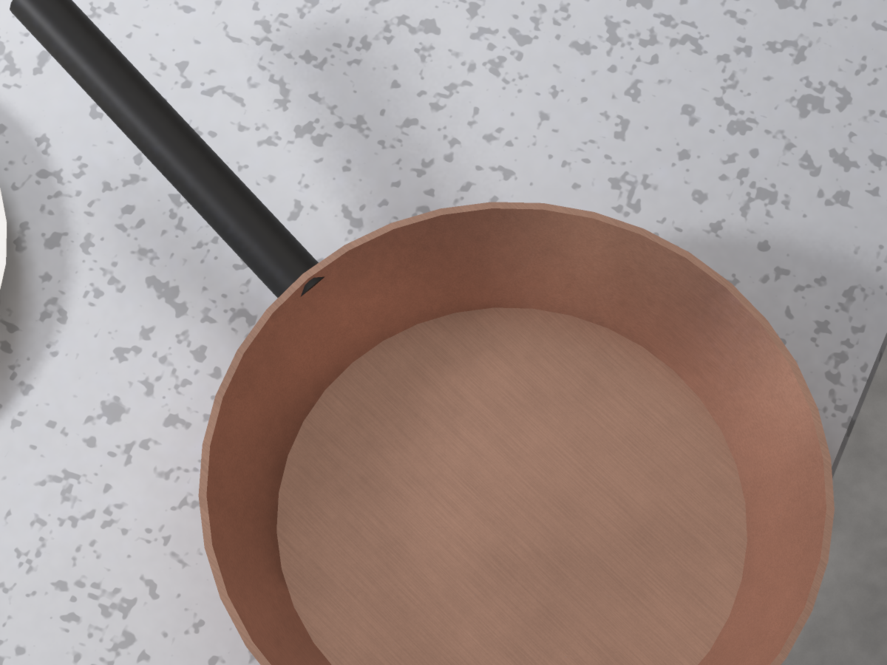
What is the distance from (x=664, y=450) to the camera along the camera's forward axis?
85.1 centimetres

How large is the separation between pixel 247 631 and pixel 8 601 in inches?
4.33

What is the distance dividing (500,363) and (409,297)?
0.046 meters

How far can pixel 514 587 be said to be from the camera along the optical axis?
825 millimetres

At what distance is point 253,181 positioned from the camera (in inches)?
35.79

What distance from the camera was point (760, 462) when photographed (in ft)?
2.746

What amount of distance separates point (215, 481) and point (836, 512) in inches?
43.72

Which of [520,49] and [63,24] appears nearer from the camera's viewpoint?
[63,24]

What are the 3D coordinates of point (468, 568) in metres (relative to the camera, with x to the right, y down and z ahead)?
(0.010, 0.092, 0.828)

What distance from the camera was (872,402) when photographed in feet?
6.140

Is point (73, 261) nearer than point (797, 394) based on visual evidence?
No

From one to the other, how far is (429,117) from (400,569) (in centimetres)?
21.1

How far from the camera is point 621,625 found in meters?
0.819

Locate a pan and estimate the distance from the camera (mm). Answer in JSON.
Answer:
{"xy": [488, 431], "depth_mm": 854}

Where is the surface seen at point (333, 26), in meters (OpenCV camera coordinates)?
(-0.049, -0.136, 0.945)

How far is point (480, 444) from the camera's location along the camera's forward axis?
85.2cm

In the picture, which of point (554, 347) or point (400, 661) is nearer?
point (400, 661)

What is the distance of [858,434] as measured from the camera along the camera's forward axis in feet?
6.094
